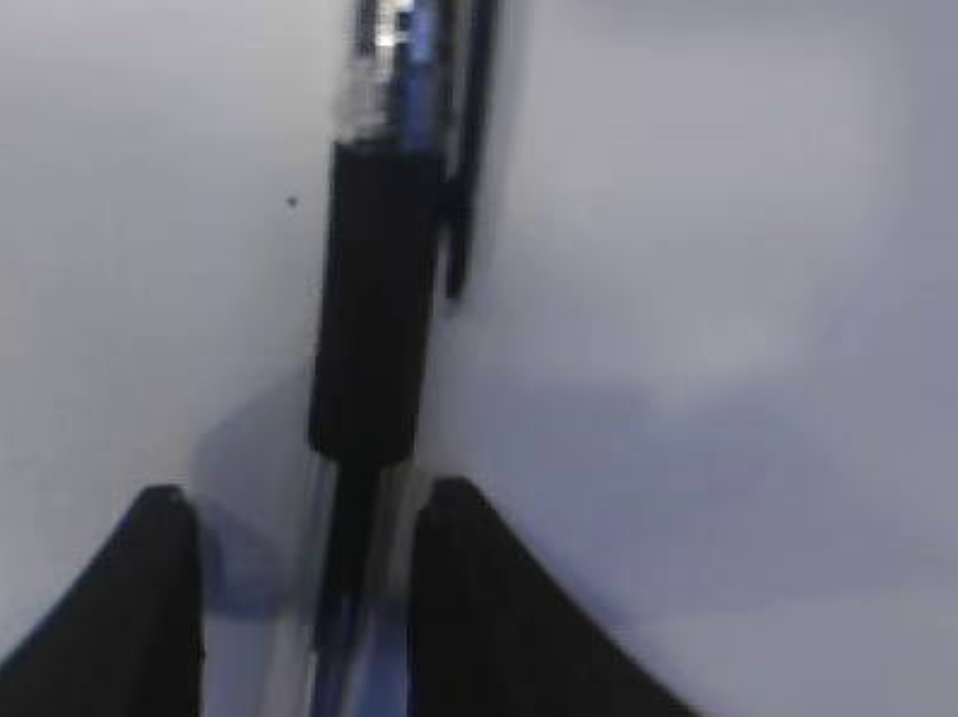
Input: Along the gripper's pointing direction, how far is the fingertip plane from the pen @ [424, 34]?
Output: 1 cm more.
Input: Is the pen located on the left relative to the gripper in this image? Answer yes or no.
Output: No
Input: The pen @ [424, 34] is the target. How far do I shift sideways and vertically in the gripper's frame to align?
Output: Move 1 cm to the right and 5 cm up.
